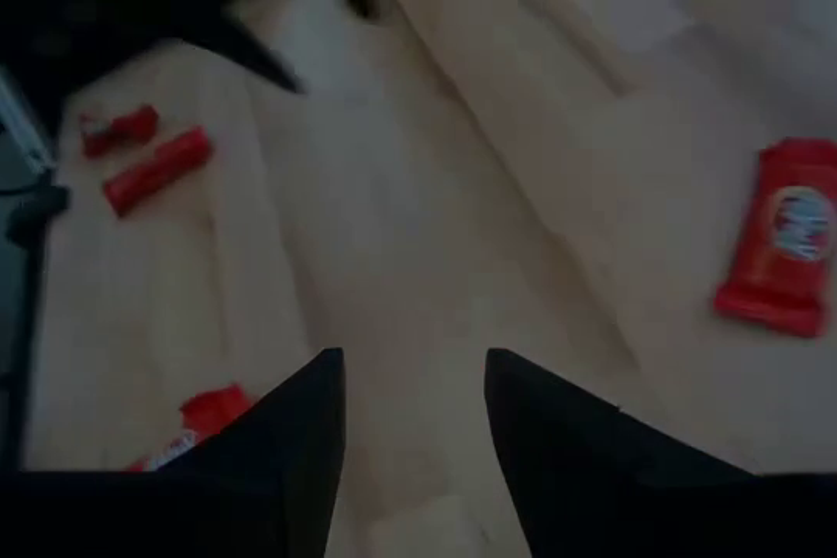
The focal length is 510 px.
Q1. What lateral correction lines the TCP up with the red wrapper seen at 769,293? Answer in a sentence.
A1. Measured sideways from the fingers, the position of the red wrapper seen at 769,293 is 5.7 inches to the right.

Q2. Question for the scene: gripper goes 8 inches ahead in its facing direction — is the red wrapper seen at 769,293 still beyond it? Yes or no?
A2. No.

